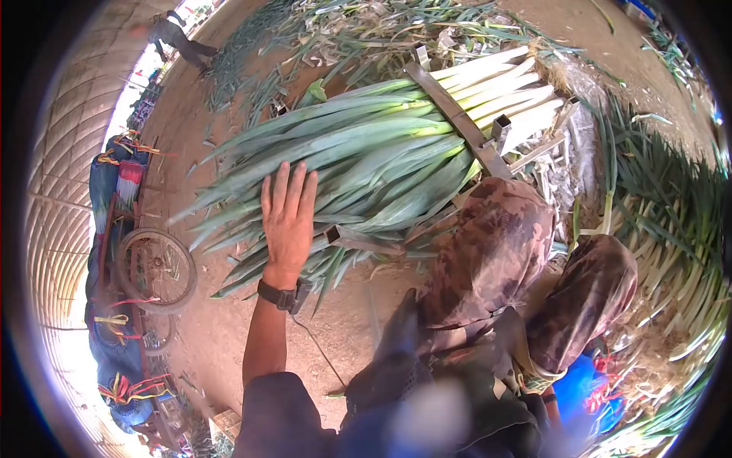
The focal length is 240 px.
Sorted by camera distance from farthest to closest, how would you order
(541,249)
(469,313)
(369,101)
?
1. (369,101)
2. (469,313)
3. (541,249)

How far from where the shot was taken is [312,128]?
1.271 feet

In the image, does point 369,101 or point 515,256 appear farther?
point 369,101

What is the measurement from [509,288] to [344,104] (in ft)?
1.473

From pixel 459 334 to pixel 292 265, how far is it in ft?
1.038

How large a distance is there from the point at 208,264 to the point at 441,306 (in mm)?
1512

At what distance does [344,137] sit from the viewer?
1.138 ft

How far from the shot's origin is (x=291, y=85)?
1142 millimetres

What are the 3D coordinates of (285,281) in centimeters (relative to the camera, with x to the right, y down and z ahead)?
(-15.5, 7.7, 34.7)

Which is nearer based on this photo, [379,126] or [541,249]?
[541,249]

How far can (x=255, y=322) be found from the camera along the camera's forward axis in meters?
0.330

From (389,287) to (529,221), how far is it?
60.1 centimetres

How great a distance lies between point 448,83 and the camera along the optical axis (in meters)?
0.461

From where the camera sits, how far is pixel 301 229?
13.23 inches

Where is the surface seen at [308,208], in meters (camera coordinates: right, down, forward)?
(-0.112, -0.037, 0.342)

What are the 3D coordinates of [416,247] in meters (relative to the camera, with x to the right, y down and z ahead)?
(0.116, 0.050, 0.791)

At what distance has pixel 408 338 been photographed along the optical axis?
1.031ft

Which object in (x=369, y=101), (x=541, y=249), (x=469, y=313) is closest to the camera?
(x=541, y=249)

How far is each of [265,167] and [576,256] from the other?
0.614m

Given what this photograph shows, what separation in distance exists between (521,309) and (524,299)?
0.040 metres

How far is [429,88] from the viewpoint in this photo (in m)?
0.446

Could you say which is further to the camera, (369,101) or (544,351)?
(369,101)

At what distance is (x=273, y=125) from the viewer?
0.355 m
